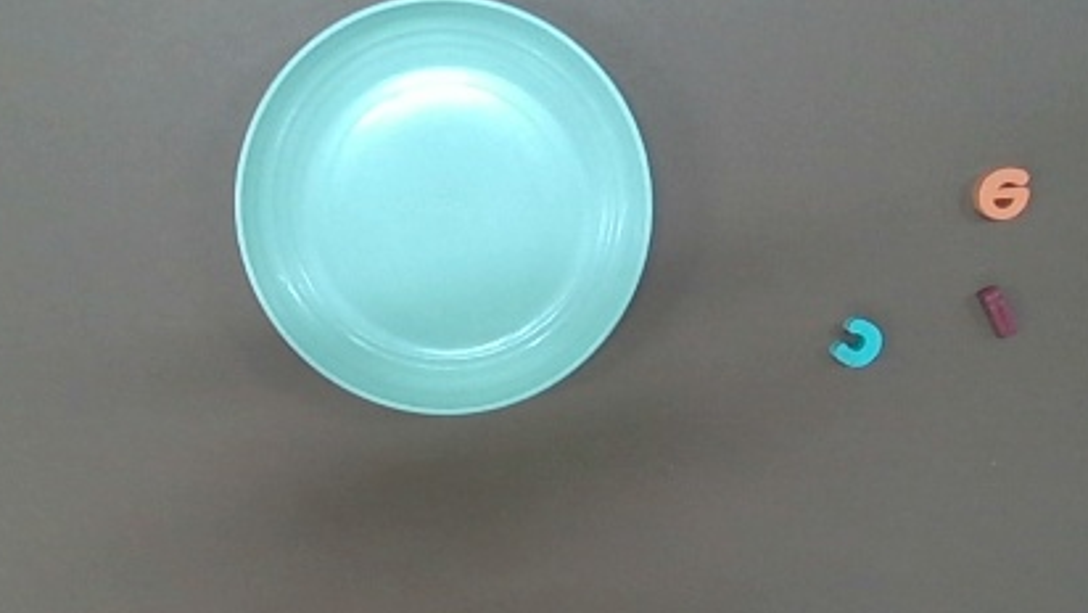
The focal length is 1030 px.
- Not the length, the width: how wide is the green plate at pixel <442, 165>?
- 7.7 in.
